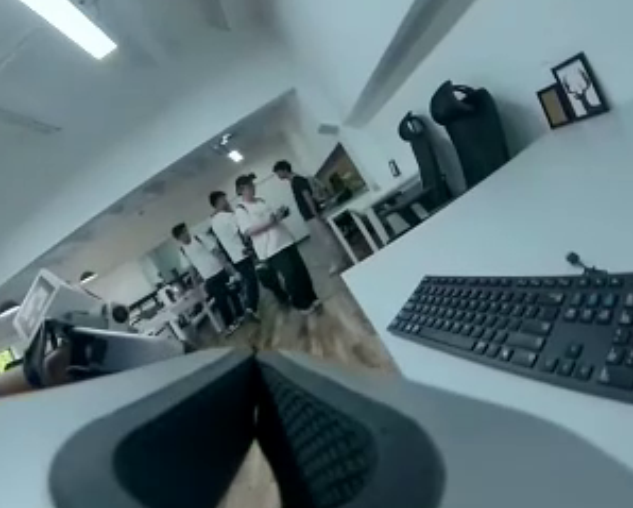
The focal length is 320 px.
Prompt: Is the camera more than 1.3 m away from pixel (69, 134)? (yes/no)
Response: Yes.

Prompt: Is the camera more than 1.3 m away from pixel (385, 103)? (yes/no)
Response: Yes.

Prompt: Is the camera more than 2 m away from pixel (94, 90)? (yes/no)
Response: Yes.

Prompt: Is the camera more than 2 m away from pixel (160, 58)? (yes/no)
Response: Yes.

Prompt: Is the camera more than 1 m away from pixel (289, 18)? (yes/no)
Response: Yes.

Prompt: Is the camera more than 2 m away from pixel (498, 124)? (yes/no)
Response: No.

